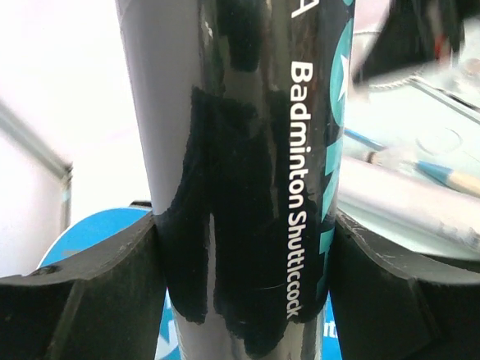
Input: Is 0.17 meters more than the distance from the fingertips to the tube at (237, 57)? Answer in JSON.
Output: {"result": true}
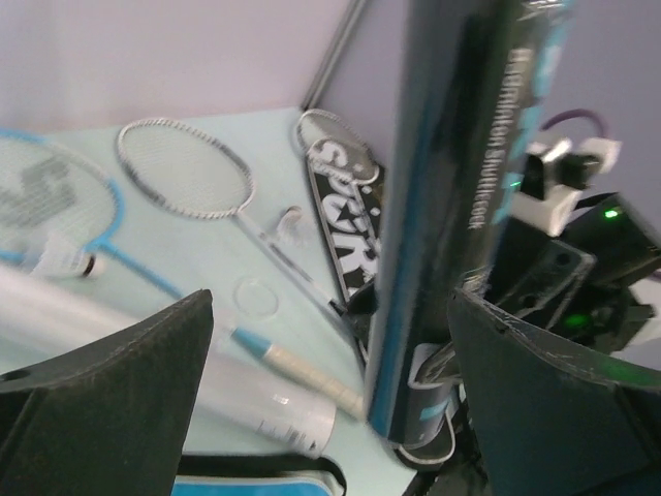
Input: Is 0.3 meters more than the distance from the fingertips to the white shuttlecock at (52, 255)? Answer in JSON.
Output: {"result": false}
